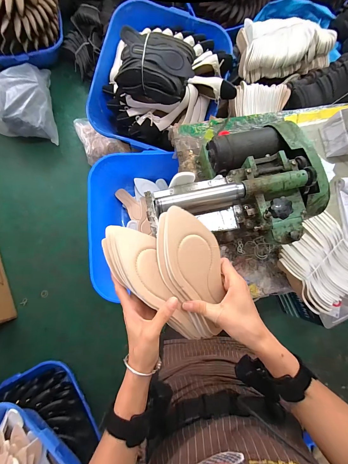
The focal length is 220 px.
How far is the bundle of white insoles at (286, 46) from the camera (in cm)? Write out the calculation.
Endpoints: (235, 41), (336, 40)
Physical size ≈ 46.4 cm
Apparent size = √((336 − 235)² + (41 − 40)²) = 101 px
Distance from the camera = focal length × physical size ÷ apparent size = 220 × 46.4 ÷ 101 = 101.1 cm
